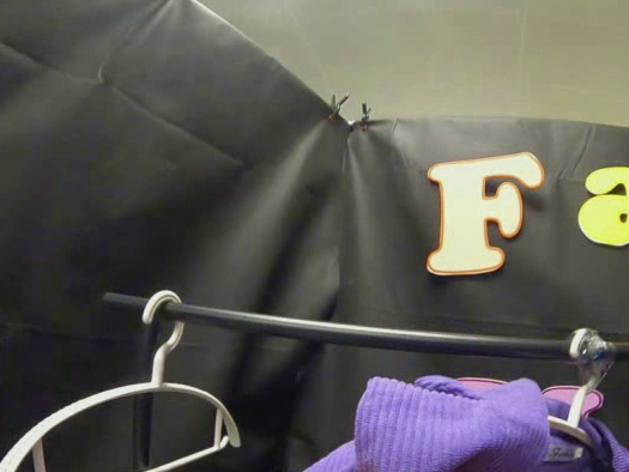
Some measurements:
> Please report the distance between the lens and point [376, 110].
125.8 centimetres
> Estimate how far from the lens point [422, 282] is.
76.4 centimetres
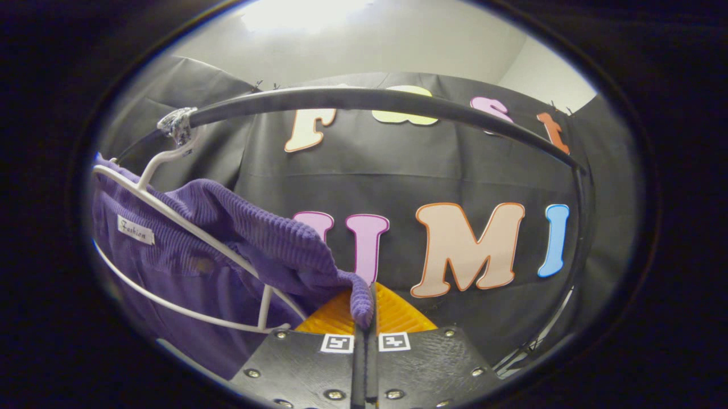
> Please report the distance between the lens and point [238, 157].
60.8 centimetres
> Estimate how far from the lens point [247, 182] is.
61.9 centimetres
